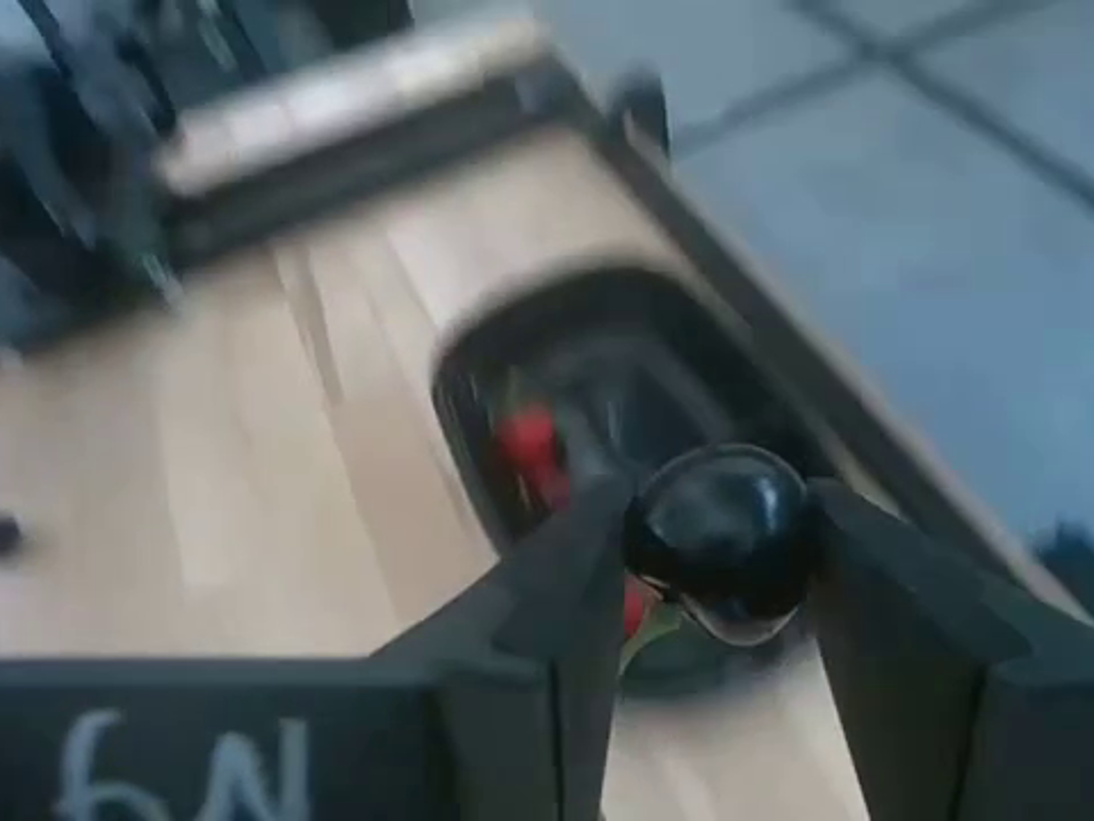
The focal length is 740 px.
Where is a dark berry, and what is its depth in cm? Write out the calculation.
Position in the image: (716, 541)
Endpoints: (655, 476), (805, 592)
Apparent size = √((805 − 655)² + (592 − 476)²) = 190 px
Physical size ≈ 2.4 cm
Depth = focal length × physical size / apparent size = 740 × 2.4 / 190 = 9.3 cm
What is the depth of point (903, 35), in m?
2.030
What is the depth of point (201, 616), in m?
0.367
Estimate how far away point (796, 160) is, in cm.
175.5
